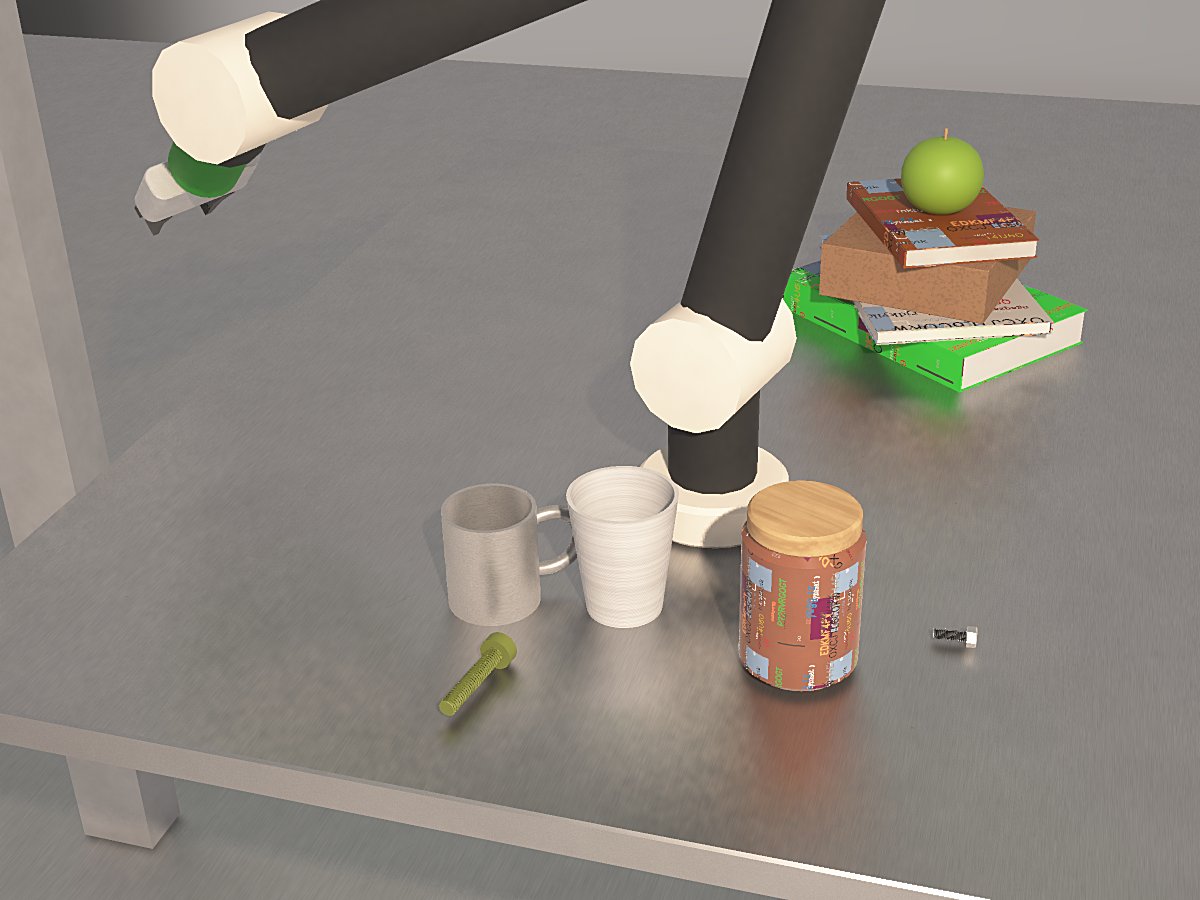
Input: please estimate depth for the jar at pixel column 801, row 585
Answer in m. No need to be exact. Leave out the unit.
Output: 1.0
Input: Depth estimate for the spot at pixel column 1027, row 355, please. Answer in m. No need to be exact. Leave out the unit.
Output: 1.4
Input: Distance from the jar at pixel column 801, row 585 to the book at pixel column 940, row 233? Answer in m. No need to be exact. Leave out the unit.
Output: 0.5
